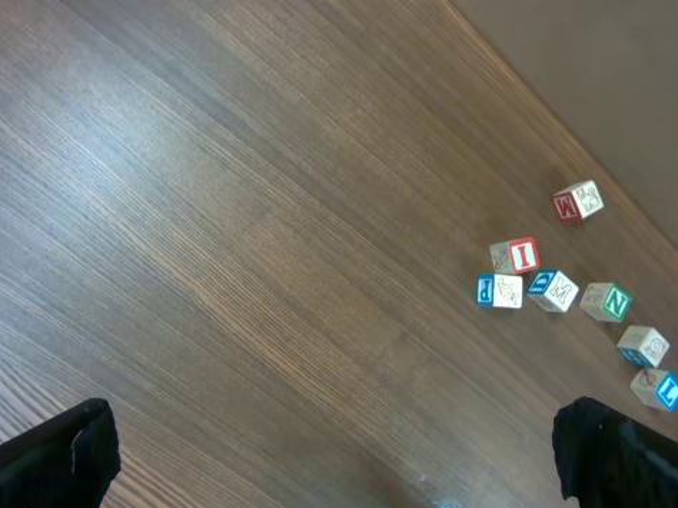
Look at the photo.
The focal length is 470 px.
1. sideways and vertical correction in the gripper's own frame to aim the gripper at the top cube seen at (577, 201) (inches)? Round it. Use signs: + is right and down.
(+9, +3)
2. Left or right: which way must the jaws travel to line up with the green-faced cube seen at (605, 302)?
right
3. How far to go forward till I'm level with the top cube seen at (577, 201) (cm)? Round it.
37
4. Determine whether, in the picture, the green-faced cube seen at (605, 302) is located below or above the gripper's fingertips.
above
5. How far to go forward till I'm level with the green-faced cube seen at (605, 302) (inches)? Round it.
13
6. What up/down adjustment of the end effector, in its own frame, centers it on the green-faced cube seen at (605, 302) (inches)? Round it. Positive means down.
+7
